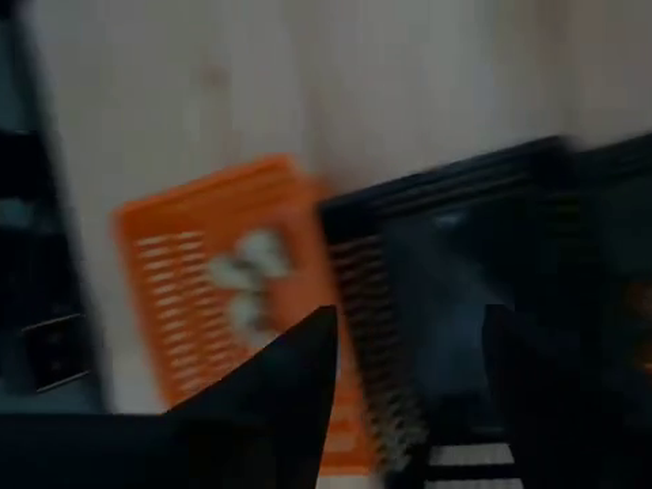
Q1. Compare the depth of pixel column 535, row 442 and pixel column 208, row 132; which is closer to the camera?
A1. pixel column 535, row 442

Q2. What's the depth of pixel column 432, row 266 in this frame?
A2. approx. 8.9 in

Q3. camera to pixel column 355, row 446 longer than camera to pixel column 242, row 307? True or false?
A3. false

Q4. Depth estimate for pixel column 262, row 447, please.
A4. approx. 2.2 in

Q5. the camera and pixel column 295, row 285 less than 5.2 in apart? True or false?
A5. false

